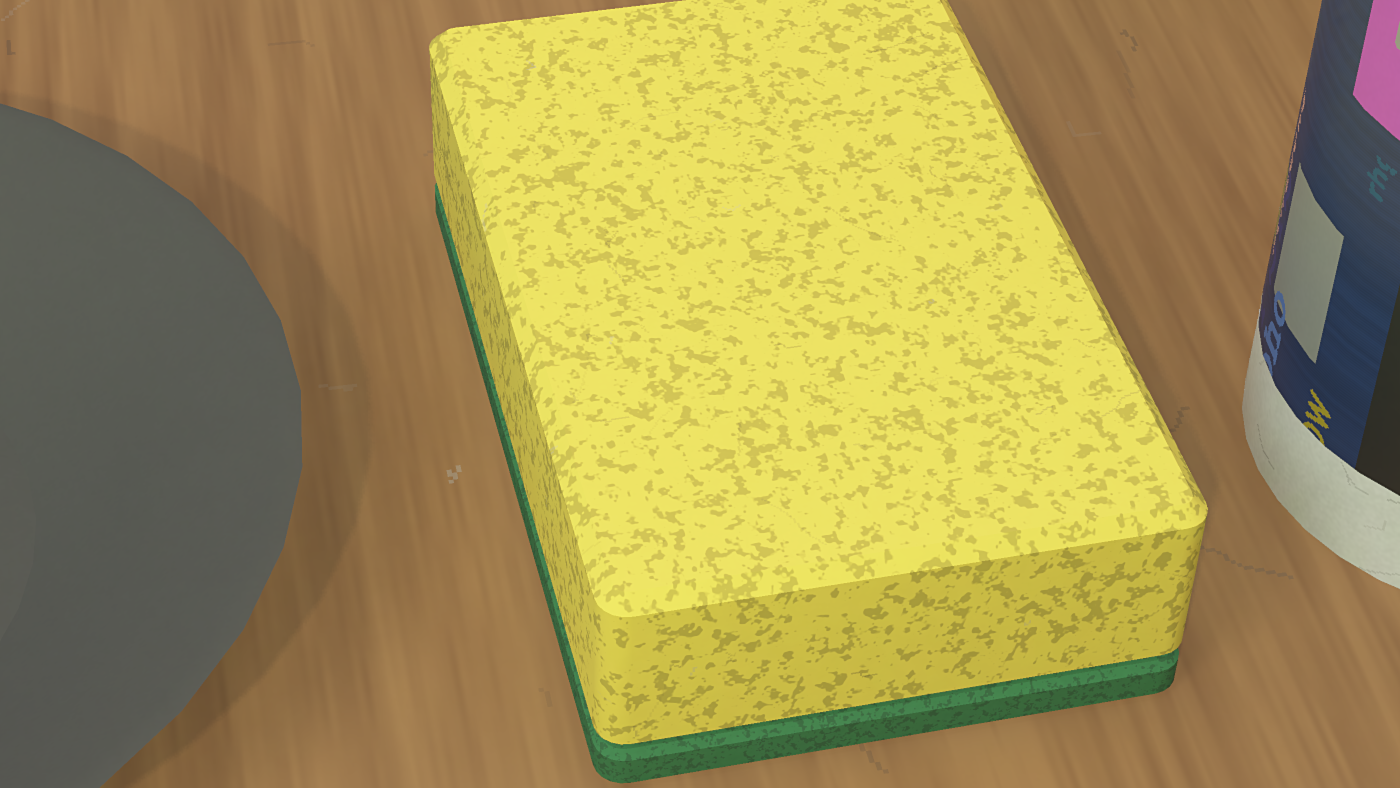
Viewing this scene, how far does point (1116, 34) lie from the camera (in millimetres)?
474

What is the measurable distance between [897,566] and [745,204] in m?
0.07

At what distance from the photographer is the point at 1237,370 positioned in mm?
418

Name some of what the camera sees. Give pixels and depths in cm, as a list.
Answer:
- sponge [799, 382]: 36.7 cm

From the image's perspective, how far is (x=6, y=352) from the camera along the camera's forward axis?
15.84 inches

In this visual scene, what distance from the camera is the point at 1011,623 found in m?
0.36

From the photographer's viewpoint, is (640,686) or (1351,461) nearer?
(640,686)

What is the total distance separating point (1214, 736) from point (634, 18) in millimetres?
128

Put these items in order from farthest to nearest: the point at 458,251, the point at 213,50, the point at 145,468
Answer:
the point at 213,50, the point at 458,251, the point at 145,468

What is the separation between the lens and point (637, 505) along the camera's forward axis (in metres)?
0.35

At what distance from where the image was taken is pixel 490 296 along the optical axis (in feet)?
1.28

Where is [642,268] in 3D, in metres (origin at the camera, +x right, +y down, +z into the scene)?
(-0.007, -0.016, 0.381)

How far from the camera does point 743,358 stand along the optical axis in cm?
37.0

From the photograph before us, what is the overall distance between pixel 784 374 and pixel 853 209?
0.03m

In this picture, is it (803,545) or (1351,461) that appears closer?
(803,545)

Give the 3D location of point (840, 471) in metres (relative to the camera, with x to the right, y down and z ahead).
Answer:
(0.016, 0.009, 0.356)

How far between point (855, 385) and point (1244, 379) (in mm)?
75

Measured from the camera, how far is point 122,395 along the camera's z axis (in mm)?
391
